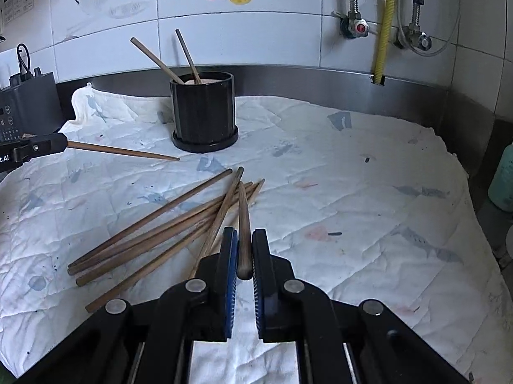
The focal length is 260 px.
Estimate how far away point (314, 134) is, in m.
0.447
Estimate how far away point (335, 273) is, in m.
0.203
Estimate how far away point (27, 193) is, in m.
0.303
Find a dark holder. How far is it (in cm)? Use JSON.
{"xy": [204, 116], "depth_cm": 38.3}
